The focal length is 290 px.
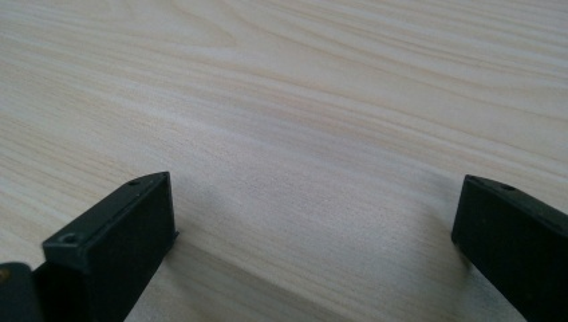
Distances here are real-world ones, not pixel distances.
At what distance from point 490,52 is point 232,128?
12.8cm

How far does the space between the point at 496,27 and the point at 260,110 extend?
12.8 cm

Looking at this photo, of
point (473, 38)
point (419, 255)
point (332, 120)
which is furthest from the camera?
point (473, 38)

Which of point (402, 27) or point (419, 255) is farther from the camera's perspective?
point (402, 27)

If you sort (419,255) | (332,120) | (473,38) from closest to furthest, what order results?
(419,255), (332,120), (473,38)

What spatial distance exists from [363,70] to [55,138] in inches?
5.29

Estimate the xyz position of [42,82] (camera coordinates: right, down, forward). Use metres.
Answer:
(-0.108, -0.035, 0.130)

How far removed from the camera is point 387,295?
93 millimetres

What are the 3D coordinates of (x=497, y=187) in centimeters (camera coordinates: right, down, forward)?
(5.5, 0.7, 7.4)

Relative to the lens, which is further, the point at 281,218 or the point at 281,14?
the point at 281,14

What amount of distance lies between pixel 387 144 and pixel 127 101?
4.38 inches

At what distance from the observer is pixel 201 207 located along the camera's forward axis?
0.105 meters

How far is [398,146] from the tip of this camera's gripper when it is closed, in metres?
0.039

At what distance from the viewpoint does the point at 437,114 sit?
0.123 metres

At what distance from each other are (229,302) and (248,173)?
4.4cm

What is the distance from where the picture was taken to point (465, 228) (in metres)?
0.082

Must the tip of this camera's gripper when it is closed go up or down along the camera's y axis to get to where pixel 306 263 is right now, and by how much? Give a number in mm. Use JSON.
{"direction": "down", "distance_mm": 28}

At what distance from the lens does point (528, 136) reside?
4.67 inches

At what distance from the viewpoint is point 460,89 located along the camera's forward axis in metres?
0.129

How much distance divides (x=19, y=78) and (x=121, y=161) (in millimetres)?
70

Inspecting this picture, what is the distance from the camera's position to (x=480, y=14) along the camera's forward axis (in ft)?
0.493

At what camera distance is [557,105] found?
12.5cm

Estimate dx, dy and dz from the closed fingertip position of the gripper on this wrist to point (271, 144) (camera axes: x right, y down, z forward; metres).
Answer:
(-0.014, -0.013, 0.004)

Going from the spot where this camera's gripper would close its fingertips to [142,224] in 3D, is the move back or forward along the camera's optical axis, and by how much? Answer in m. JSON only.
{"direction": "back", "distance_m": 0.046}

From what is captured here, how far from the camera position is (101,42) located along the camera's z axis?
141 mm

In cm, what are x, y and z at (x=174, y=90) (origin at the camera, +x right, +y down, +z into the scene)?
(-4.8, -3.1, 12.8)
